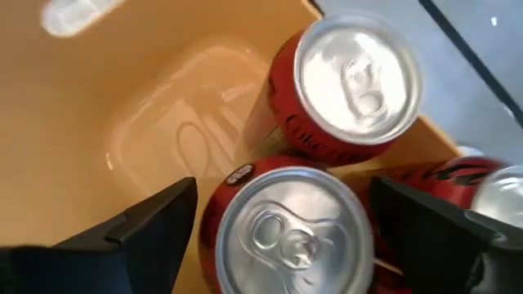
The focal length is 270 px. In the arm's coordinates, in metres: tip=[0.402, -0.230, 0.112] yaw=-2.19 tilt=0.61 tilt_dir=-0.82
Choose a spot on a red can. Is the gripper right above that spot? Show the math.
Red can: at (286, 233)
Spot straight below the gripper: (285, 191)
Error right in the image ≈ -0.004 m
Error up in the image ≈ -0.015 m
Image right, in the arm's axes = (cos(yaw), sin(yaw)) = (cos(-2.19), sin(-2.19)) = (-0.580, -0.814)
Image up, in the arm's axes = (-sin(yaw), cos(yaw)) = (0.814, -0.580)
Move = error right · image right + error up · image up = -0.004 · (-0.580, -0.814) + (-0.015) · (0.814, -0.580) = (-0.010, 0.012) m
Goal = tip + move = (0.402, -0.230) + (-0.010, 0.012) = (0.392, -0.218) m
Distance to move = √((-0.010)² + 0.012²) = 0.016 m
Lined up (within 0.02 m)? 0.016 < 0.02, so yes
